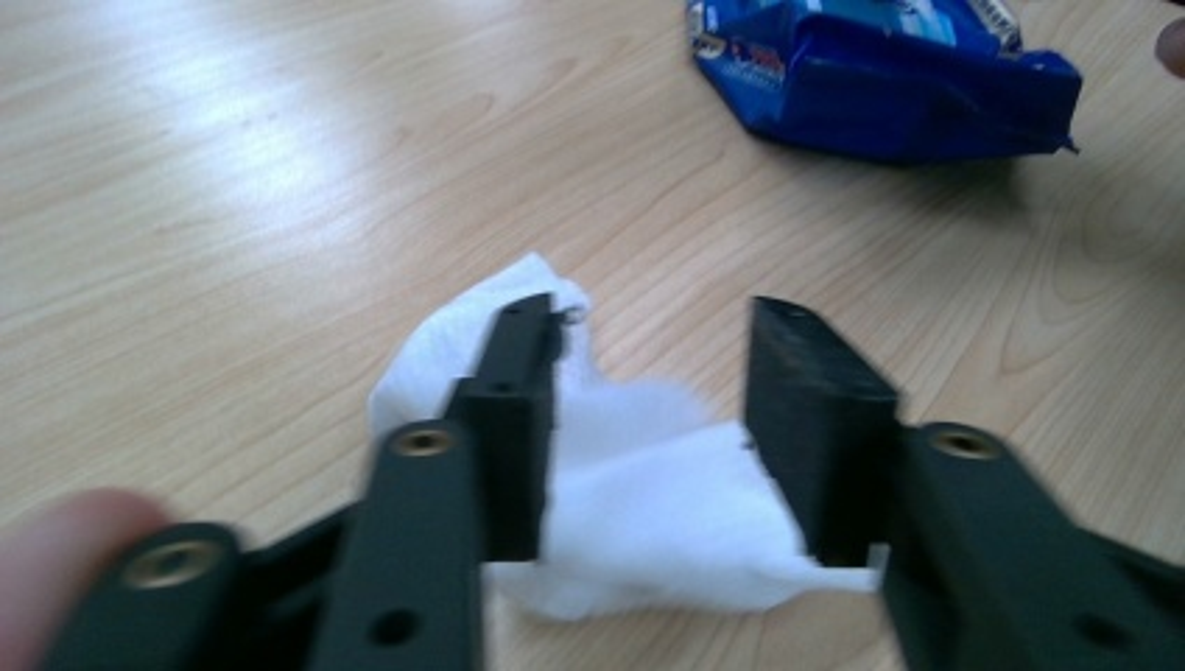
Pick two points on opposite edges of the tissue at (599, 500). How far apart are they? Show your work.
True span ≈ 7.4 cm
Endpoints: (503, 591), (703, 403)
Apparent span = sqrt((703 - 503)^2 + (591 - 403)^2) = 274 px
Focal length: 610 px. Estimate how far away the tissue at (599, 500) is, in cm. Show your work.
Distance from the camera = focal length * true span / apparent span = 610 * 7.4 / 274 = 16.5 cm
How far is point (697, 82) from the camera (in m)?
0.282
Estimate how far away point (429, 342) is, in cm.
17.0
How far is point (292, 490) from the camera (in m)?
0.153
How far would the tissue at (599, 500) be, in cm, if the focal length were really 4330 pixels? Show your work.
Distance from the camera = focal length * true span / apparent span = 4330 * 7.4 / 274 = 116.9 cm
